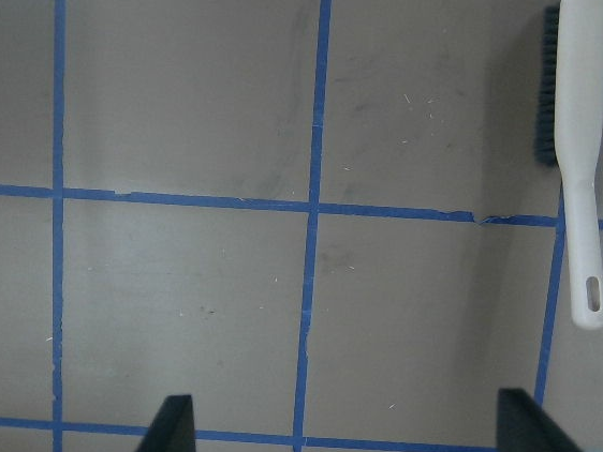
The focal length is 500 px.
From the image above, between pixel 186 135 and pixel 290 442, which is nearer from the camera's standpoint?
pixel 186 135

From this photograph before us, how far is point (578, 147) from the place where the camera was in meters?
0.408

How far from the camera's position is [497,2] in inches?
17.49

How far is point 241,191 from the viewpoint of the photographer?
470 mm

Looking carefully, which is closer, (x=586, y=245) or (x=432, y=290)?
(x=586, y=245)

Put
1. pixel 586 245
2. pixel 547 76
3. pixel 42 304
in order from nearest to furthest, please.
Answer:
pixel 586 245 → pixel 547 76 → pixel 42 304

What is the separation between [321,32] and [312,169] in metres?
0.124

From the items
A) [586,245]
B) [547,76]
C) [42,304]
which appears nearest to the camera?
[586,245]

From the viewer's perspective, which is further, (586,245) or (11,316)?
(11,316)

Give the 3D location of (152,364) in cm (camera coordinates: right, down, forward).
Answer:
(-14.7, 13.8, 49.4)

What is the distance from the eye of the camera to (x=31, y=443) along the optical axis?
0.508 meters

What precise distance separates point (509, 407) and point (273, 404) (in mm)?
393

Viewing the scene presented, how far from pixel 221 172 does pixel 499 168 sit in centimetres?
26.0

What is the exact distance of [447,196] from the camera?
468 mm

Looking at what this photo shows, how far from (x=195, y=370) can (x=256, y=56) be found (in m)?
0.308

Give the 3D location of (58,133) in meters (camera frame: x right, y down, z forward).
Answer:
(-0.227, -0.087, 0.465)

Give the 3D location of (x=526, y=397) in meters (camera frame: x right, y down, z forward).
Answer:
(0.062, 0.047, 0.137)

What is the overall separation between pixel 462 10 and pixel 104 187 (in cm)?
36.8

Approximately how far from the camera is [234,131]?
1.520 ft

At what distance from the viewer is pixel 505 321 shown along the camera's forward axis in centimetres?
48.4

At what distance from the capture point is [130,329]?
49.0 cm

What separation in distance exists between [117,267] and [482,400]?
382mm

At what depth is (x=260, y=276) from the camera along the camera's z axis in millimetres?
481
